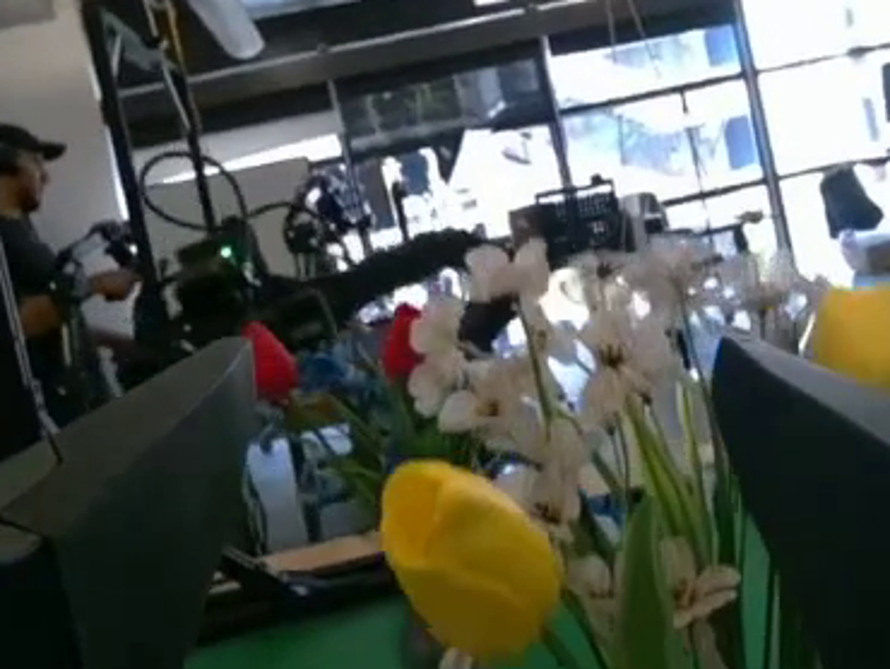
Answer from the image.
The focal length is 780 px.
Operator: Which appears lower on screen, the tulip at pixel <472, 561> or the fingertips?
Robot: The tulip at pixel <472, 561>
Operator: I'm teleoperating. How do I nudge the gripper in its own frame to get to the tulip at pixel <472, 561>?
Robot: 2 millimetres left, 63 millimetres down, 33 millimetres forward
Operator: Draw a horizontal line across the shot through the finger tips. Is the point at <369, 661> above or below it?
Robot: Below
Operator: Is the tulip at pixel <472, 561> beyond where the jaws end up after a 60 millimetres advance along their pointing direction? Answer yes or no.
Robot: No
